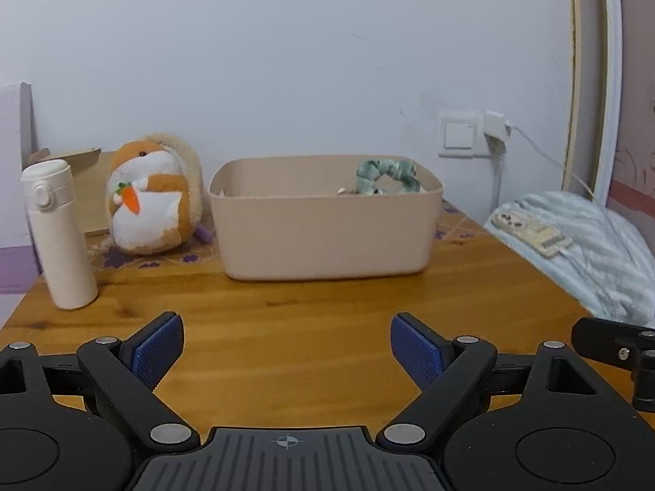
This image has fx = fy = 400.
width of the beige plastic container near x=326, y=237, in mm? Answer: Probably around 275mm.
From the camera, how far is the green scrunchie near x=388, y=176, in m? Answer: Approximately 0.488m.
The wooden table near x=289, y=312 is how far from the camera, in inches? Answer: Estimated at 17.3in.
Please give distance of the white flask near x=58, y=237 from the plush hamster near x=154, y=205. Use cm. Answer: Approximately 15.3cm.
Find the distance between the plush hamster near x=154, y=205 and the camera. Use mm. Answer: Approximately 527mm.
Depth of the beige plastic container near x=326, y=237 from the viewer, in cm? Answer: Estimated at 45.9cm.
